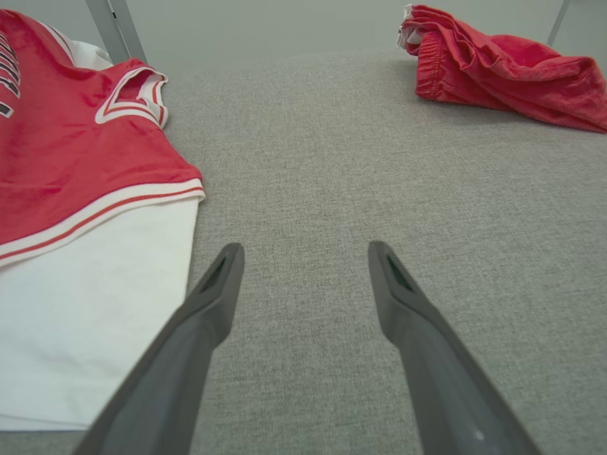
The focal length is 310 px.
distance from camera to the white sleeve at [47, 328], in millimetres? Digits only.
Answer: 141
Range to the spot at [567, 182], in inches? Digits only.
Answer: 8.2
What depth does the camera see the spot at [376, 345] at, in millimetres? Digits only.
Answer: 142
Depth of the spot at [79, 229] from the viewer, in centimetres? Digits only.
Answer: 17.3
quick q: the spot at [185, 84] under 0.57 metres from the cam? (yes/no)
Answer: Yes
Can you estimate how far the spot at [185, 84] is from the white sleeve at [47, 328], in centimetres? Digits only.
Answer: 27.1
